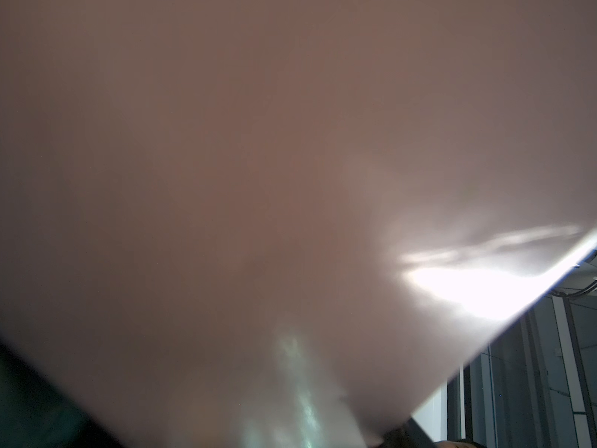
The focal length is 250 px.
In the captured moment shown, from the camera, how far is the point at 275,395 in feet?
0.199

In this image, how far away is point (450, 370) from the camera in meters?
0.070

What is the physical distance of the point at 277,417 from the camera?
6.4cm

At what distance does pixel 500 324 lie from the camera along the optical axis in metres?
0.068
